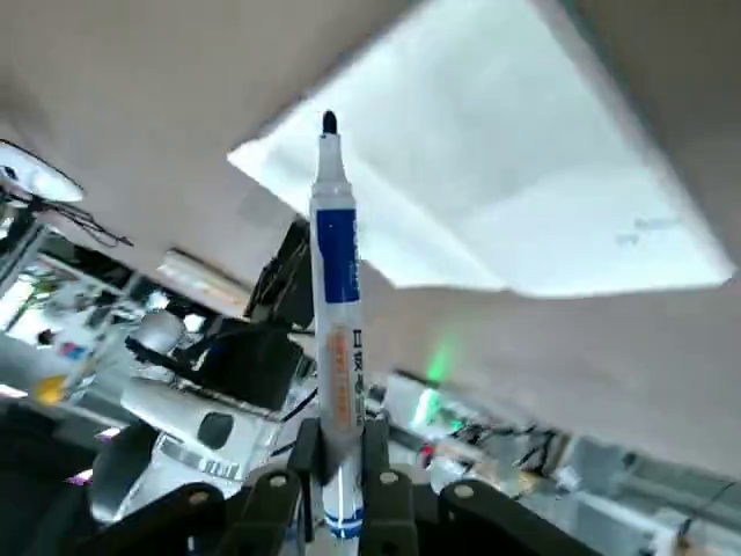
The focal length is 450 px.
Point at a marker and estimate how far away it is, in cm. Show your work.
Pixel: (338, 317)
Edge pixels: (316, 326), (361, 323)
Apparent size = sqrt((361 - 316)^2 + (326 - 323)^2) = 45 px
True size: about 1.4 cm
Distance = focal length * true size / apparent size = 450 * 1.4 / 45 = 14.0 cm
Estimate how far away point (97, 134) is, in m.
0.457
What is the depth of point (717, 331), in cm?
30.5
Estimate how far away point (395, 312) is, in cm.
59.2
